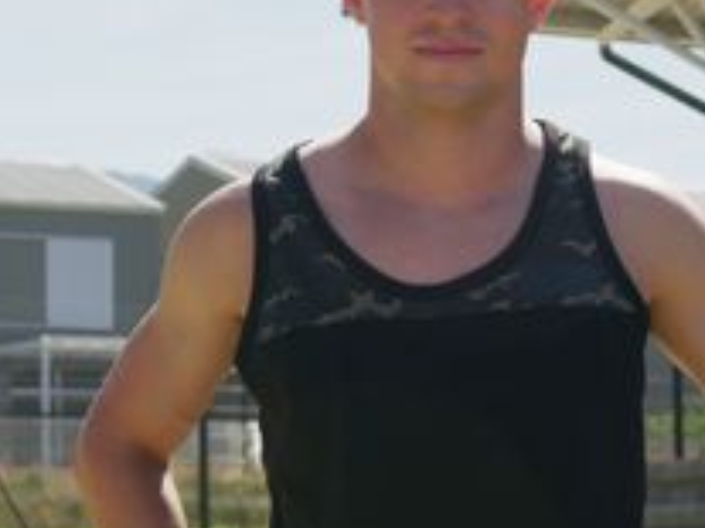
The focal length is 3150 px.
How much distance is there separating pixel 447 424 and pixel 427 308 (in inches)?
4.6

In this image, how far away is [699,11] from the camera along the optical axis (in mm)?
23643

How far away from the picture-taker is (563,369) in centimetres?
289

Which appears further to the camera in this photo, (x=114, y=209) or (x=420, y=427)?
(x=114, y=209)

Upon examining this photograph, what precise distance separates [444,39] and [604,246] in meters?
0.25

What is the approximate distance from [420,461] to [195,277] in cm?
34

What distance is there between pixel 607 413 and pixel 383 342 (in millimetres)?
220

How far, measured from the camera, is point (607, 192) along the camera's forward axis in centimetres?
302

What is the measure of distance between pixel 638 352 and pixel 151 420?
1.66 feet

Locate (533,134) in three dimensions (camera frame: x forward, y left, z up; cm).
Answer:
(307, -18, 13)

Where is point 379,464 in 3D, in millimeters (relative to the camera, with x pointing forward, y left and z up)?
(2851, -25, -182)

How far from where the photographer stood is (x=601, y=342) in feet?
9.56

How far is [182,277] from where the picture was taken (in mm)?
3066

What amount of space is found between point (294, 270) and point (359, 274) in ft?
0.24

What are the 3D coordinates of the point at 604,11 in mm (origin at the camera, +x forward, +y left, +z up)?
(22411, -1795, 1795)

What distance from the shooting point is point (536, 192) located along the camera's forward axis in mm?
3006

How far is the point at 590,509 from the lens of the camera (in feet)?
9.46

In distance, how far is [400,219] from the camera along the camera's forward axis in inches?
118

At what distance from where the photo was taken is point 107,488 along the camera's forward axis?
3146 millimetres
